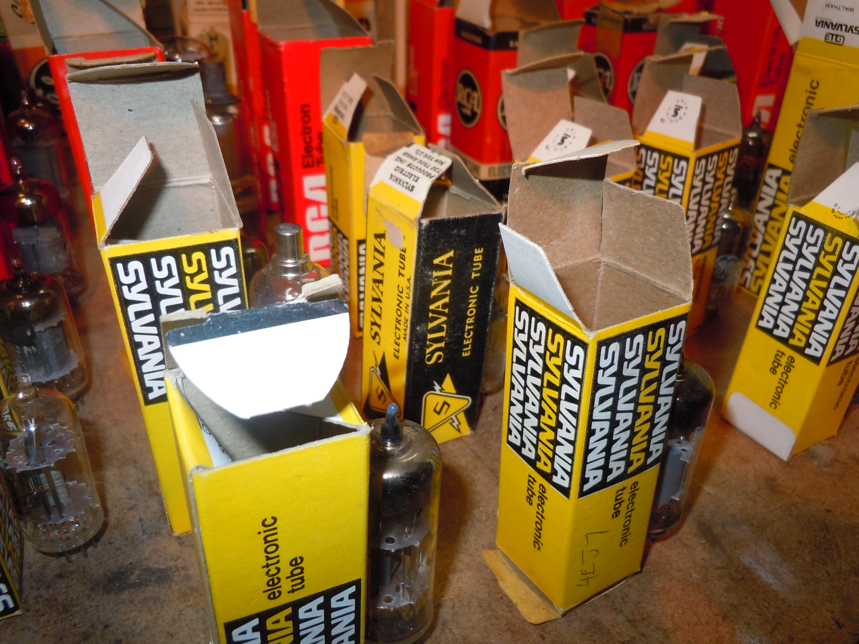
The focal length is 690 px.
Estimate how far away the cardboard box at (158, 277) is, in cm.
16.6
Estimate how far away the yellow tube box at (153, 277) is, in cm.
16.6
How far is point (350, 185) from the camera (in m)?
0.24
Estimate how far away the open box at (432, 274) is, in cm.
21.0
